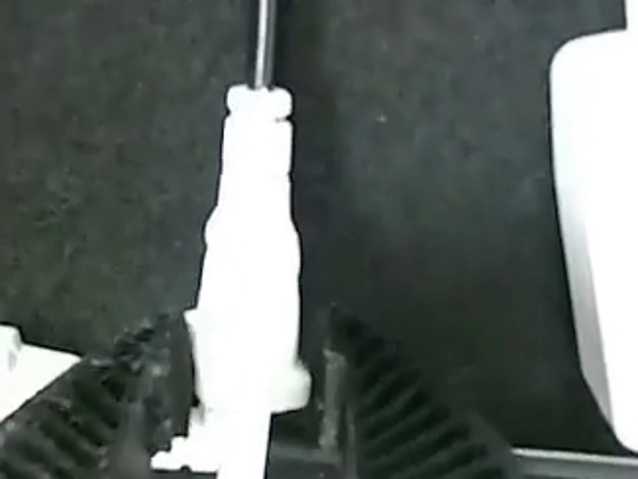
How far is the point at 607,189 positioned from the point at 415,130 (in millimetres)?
27

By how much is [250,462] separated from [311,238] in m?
0.033

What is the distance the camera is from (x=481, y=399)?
0.454 feet

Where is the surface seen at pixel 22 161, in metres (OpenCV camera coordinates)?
(-0.041, -0.011, 0.121)

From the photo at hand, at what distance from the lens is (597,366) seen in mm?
116

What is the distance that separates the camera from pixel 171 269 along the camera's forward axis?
0.420ft

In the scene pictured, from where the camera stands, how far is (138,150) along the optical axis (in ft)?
0.396

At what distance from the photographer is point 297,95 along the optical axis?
11.8cm

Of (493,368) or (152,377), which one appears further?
(493,368)

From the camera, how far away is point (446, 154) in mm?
122

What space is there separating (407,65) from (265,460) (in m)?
0.066

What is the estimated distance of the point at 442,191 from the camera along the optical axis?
12.5cm

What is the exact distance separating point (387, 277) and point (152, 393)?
0.038m

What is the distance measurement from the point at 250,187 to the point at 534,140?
39 millimetres

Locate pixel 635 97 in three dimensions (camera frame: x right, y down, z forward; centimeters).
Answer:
(3.5, -1.6, 10.0)

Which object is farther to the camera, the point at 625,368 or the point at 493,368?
the point at 493,368

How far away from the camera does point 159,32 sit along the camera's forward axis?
114 mm

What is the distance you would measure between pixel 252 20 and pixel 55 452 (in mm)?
58

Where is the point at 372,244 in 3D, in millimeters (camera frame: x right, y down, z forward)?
(7, 1, 127)

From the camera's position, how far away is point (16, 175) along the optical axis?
122mm

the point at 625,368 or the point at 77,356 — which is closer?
the point at 625,368
